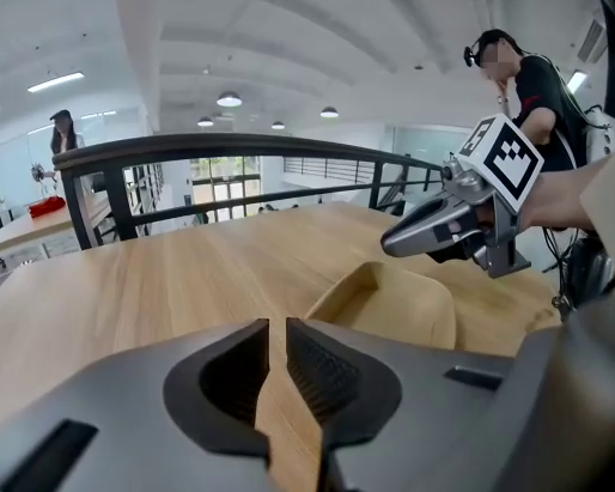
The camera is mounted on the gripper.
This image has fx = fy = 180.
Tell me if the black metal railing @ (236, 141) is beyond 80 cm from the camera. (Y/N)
N
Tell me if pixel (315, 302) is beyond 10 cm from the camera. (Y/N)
Y
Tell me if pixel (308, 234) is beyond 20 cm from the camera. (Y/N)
Y
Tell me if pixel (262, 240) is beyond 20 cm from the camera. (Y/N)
Y
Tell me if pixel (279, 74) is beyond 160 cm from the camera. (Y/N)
Y
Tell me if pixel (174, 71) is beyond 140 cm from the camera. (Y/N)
Y
